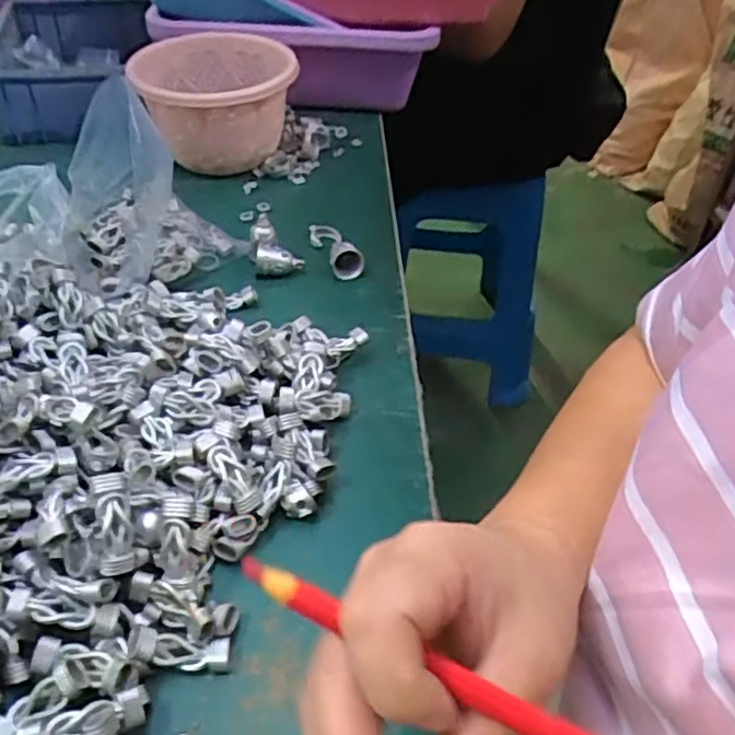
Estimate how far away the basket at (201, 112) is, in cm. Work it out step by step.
Opposite edges: (125, 72), (299, 72)
Real span ≈ 15.5 cm
Span in pixels = 299 - 125 = 174 px
Focal length ≈ 700 px
Depth = focal length · real span / span in pixels = 700 · 15.5 / 174 = 62.4 cm
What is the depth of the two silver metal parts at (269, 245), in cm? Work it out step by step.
Opposite edges: (259, 216), (302, 269)
Real span ≈ 5.2 cm
Span in pixels = √((302 - 259)² + (269 - 216)²) = 68 px
Depth = focal length · real span / span in pixels = 700 · 5.2 / 68 = 53.5 cm
